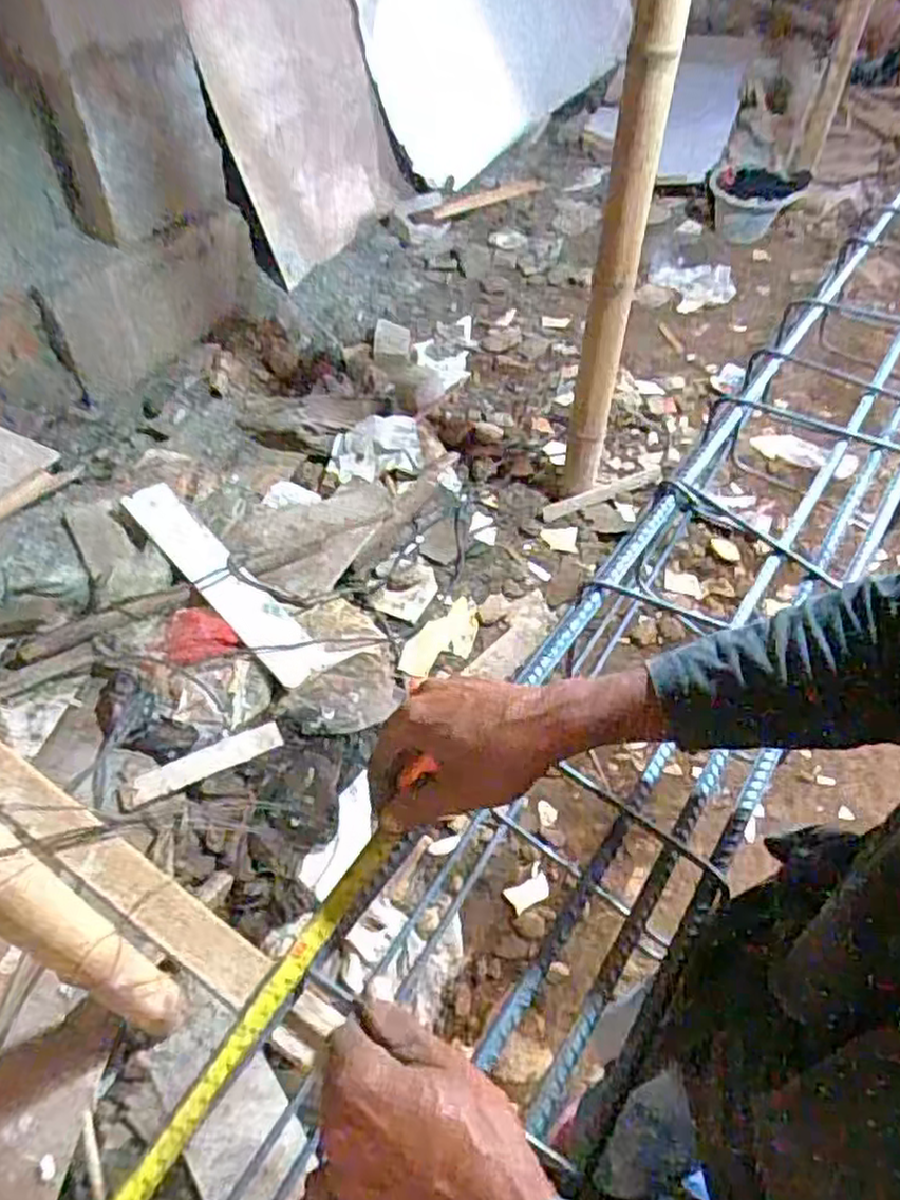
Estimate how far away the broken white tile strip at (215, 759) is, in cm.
133.9
